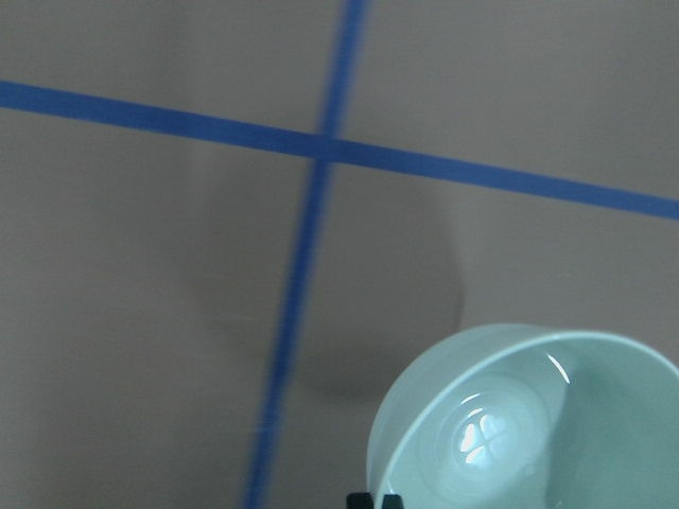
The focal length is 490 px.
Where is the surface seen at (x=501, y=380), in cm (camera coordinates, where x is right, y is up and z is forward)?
(7.0, -5.4, 21.4)

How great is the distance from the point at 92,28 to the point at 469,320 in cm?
20.6

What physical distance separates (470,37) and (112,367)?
0.21 meters

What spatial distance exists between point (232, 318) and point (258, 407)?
4.6 centimetres

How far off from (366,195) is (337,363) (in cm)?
8.1

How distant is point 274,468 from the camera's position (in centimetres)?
24.1

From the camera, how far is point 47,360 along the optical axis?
21.0 centimetres

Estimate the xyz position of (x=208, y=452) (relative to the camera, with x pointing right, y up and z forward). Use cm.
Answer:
(-6.2, -9.3, 23.3)

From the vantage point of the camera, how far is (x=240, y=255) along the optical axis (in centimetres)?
21.6

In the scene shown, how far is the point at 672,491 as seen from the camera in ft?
0.59

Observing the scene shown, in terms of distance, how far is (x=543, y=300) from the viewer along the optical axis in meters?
0.25

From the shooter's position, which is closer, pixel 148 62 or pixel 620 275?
pixel 148 62

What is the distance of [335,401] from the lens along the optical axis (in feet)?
0.79

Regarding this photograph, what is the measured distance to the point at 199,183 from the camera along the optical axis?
0.21 meters

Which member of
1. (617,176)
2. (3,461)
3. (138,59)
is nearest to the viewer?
(138,59)

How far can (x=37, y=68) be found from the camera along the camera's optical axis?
18.6 centimetres

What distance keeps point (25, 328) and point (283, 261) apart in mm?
111

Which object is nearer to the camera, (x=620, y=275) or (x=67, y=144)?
(x=67, y=144)

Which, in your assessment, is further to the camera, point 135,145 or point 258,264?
point 258,264

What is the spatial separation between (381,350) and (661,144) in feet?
0.57

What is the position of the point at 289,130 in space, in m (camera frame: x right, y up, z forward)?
(-0.021, 0.053, 0.208)

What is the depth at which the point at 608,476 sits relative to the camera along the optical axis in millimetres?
199

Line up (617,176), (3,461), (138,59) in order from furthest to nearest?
1. (617,176)
2. (3,461)
3. (138,59)
